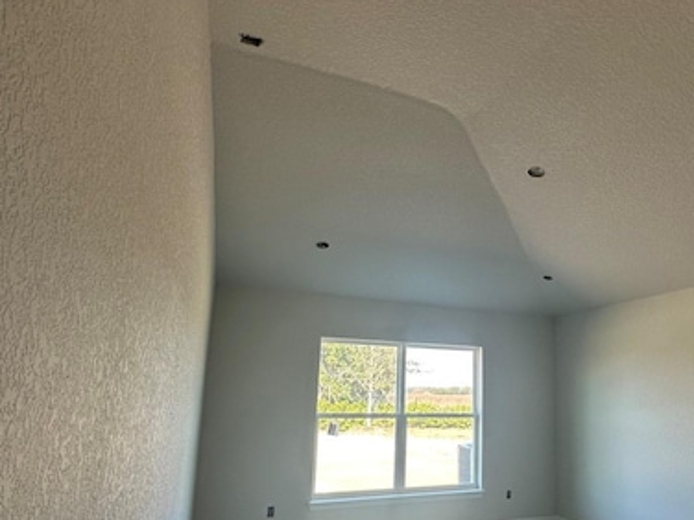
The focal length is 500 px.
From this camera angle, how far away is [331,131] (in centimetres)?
294

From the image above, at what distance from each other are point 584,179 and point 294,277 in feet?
8.96

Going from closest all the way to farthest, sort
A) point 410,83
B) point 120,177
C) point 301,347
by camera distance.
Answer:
point 120,177, point 410,83, point 301,347

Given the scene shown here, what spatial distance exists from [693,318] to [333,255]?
10.4 ft

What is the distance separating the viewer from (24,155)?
646mm

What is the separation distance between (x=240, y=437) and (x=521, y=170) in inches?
134

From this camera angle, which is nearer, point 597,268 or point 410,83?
point 410,83

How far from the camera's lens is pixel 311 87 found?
8.66 feet

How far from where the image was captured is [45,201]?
2.31ft

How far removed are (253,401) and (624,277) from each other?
142 inches

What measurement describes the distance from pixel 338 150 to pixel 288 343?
246 centimetres

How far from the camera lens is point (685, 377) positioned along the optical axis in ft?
12.5

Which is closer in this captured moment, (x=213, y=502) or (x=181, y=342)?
(x=181, y=342)

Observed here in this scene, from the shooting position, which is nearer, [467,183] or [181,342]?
[181,342]

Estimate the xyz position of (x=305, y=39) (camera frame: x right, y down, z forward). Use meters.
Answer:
(-0.15, -0.93, 2.33)

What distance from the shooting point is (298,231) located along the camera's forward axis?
4007 mm

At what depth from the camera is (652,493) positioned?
392 centimetres

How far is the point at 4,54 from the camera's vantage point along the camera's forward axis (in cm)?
59

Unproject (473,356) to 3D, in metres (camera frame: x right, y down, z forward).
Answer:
(1.49, 1.14, 5.54)

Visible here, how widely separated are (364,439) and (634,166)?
3.62m

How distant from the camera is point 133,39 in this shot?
108cm

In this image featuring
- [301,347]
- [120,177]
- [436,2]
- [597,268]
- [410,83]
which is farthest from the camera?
[301,347]

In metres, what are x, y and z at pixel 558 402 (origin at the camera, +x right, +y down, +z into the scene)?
(2.50, 1.69, 5.39)
